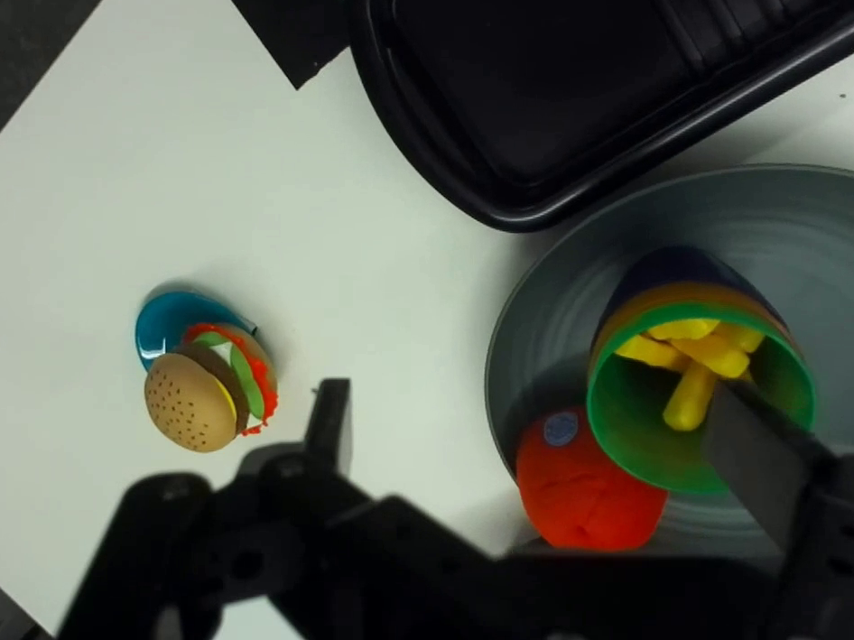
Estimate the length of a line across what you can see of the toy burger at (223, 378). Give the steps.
Actual size ≈ 7.9 cm
Opposite edges: (148, 410), (269, 360)
Size in the image = sqrt((269 - 148)^2 + (410 - 360)^2) = 131 px
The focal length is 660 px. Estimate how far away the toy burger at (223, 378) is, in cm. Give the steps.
Depth = focal length * actual size / size in the image = 660 * 7.9 / 131 = 39.8 cm
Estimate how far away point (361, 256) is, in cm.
39.9
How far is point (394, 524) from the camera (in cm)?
9.4
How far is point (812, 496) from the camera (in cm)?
10.3
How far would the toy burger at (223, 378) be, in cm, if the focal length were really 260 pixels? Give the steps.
Depth = focal length * actual size / size in the image = 260 * 7.9 / 131 = 15.7 cm
